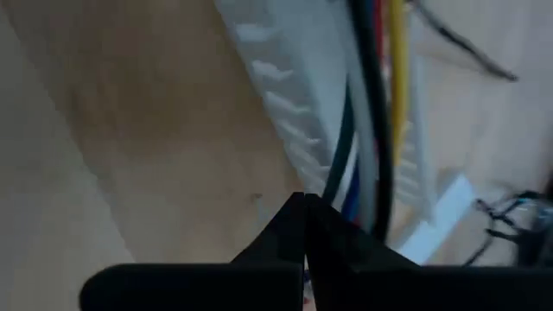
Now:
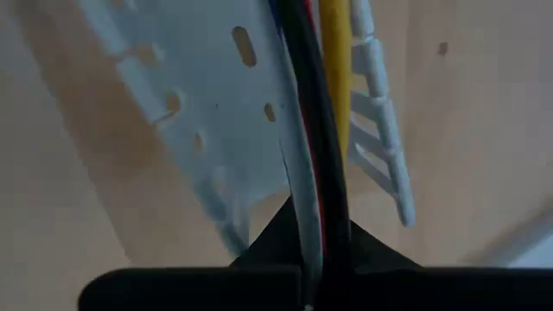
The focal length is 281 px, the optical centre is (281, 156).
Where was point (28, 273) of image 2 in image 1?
out of view
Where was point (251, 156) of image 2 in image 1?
[245, 186]
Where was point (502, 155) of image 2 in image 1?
[405, 151]
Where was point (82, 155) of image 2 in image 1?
[108, 214]
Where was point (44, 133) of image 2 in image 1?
[73, 202]
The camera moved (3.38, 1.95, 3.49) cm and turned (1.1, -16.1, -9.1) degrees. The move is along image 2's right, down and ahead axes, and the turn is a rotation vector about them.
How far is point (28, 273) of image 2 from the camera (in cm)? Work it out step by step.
Match in image 1: out of view, so can't triangulate
Depth ≈ 12.3 cm
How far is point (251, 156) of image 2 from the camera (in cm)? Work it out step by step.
Match in image 1: (245, 186)
Lens distortion: small
Corrected for the turn = (245, 186) rotated by (-1.1, 16.1, 9.1) degrees = (319, 192)
Shift in x = 319 - 251 = 68 px
Pixels from centre = 319 - 281 = 38 px
Depth = (focal length × move right - pixels from centre × move ahead) / shift = (281 × 3.38 - 38 × 3.49) / 68 = (949.78 - 132.62) / 68 = 817.16 / 68 = 12.0 cm
